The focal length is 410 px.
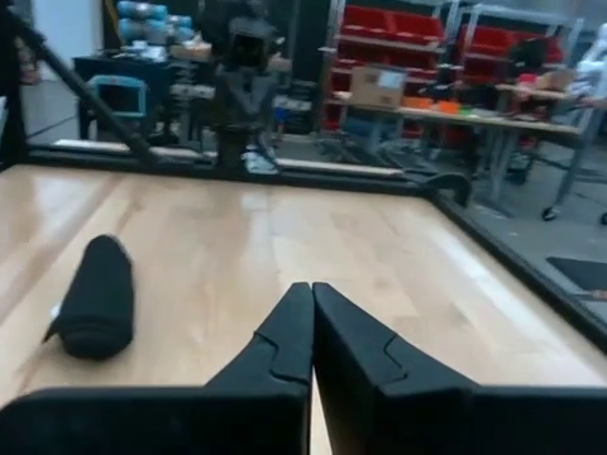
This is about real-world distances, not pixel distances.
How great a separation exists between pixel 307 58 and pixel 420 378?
11.882 feet

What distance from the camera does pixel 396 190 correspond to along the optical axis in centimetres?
74.2

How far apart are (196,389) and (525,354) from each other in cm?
43.0

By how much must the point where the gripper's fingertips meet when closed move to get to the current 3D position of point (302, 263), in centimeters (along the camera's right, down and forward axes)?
(-0.4, 2.3, 36.9)

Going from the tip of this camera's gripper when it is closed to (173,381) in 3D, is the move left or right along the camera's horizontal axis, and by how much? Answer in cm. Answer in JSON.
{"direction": "left", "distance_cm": 9.8}

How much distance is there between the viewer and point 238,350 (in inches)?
13.15

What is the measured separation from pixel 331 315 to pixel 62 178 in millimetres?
643

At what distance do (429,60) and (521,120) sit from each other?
3.274ft

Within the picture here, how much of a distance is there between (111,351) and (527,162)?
3.816 meters

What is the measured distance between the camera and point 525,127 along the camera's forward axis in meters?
2.828

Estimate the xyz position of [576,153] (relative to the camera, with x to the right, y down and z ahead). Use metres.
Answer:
(1.839, -0.501, 2.915)

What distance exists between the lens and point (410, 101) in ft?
9.446

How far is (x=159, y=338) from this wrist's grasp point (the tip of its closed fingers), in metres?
0.264

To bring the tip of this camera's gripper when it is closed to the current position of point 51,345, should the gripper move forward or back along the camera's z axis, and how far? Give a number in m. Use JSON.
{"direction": "forward", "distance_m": 0.195}

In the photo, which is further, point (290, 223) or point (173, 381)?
point (290, 223)

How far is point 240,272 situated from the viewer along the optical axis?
1.449 feet

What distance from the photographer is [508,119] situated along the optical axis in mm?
2935

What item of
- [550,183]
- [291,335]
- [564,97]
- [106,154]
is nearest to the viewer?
[291,335]

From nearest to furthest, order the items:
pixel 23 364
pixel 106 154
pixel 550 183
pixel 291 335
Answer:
pixel 291 335 → pixel 23 364 → pixel 106 154 → pixel 550 183

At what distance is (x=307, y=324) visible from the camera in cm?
8.1

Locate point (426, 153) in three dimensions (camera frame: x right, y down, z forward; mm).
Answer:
(1047, -633, 3613)

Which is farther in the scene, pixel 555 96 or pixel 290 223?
pixel 555 96

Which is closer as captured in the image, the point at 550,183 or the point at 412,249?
the point at 412,249

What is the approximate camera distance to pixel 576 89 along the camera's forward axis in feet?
9.363

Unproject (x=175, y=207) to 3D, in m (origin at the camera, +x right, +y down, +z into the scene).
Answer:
(-0.180, -0.027, 0.565)

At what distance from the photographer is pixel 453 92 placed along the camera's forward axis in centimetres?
309.7
